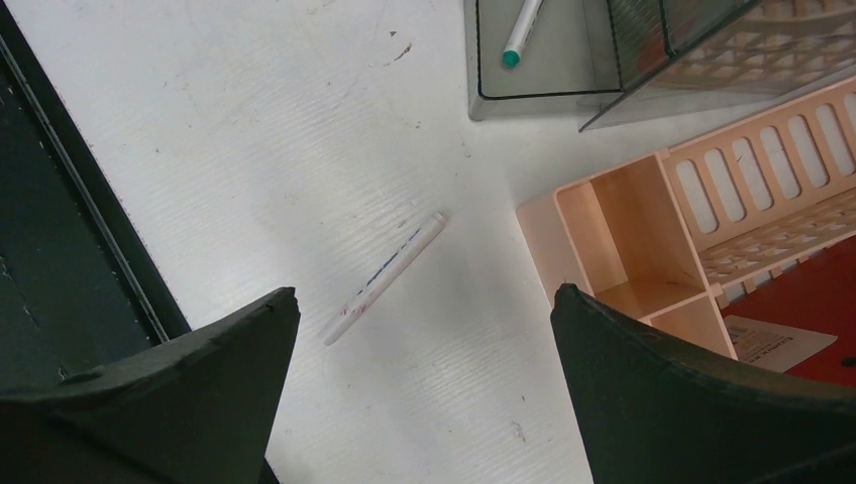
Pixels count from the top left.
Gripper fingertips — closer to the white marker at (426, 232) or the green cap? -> The white marker
